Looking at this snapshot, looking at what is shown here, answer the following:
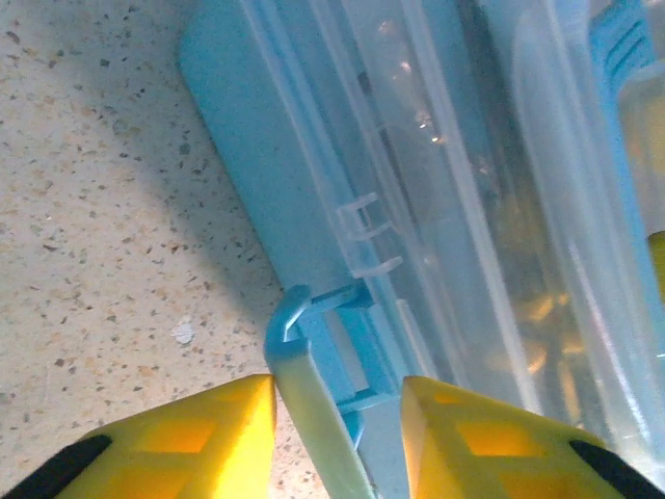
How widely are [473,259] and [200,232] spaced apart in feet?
0.346

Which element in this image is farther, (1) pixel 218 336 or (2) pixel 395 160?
(1) pixel 218 336

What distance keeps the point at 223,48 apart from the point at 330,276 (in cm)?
8.0

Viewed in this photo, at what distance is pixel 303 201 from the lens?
5.06 inches

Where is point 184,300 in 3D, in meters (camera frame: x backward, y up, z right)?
(-0.154, -0.020, -0.057)

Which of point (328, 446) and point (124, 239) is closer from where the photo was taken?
point (328, 446)

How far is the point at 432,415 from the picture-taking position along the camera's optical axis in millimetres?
70

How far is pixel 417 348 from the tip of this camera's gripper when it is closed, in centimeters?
3.2

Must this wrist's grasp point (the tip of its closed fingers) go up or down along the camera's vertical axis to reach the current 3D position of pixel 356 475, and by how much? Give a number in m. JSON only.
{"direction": "down", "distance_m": 0.020}

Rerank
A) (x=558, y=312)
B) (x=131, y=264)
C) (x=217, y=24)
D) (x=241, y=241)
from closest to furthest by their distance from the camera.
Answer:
(x=558, y=312) → (x=217, y=24) → (x=131, y=264) → (x=241, y=241)

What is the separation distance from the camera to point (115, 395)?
0.138 metres

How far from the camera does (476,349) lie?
0.367ft

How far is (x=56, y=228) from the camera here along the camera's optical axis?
0.132 metres

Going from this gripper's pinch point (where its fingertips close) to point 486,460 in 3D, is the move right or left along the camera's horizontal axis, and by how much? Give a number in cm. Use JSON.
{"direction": "right", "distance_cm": 2.1}

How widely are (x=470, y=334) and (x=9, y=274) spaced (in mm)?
139

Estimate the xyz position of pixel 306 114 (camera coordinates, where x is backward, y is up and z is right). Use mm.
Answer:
(-105, 35, -7)

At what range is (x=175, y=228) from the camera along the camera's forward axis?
154 mm

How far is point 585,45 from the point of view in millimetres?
76

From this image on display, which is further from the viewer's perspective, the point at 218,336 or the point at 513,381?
the point at 218,336

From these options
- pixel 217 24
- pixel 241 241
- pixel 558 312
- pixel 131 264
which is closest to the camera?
pixel 558 312

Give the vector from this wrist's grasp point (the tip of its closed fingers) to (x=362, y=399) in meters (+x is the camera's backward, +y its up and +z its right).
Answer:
(-0.034, -0.013, 0.008)

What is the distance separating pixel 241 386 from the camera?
0.271 feet

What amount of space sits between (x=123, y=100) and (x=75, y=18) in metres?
0.030

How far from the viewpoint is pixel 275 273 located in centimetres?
17.8

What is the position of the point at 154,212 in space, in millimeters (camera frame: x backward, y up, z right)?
(-150, 13, -66)

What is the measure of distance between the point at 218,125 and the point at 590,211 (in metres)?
0.125

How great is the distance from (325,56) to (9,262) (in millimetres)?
114
